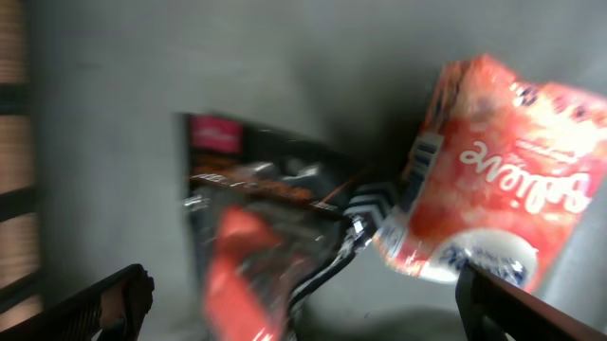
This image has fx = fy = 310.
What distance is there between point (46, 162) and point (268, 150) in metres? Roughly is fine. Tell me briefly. 0.09 metres
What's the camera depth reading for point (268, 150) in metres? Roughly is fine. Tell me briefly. Its depth is about 0.11 metres.
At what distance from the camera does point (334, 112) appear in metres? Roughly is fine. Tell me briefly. Roughly 0.12 metres.
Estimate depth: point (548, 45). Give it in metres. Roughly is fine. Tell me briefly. About 0.11 metres from the camera.
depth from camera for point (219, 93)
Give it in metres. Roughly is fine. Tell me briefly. Somewhere near 0.12 metres.
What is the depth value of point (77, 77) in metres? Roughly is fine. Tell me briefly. It's about 0.11 metres away.
